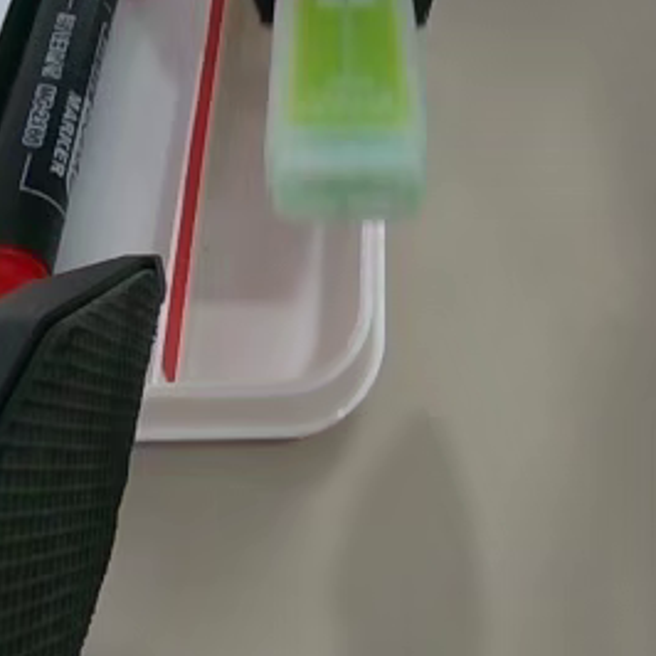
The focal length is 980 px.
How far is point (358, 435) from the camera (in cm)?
17.4
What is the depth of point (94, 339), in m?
0.08
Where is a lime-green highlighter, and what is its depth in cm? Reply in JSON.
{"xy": [346, 134], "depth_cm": 13.8}
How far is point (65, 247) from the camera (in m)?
0.20
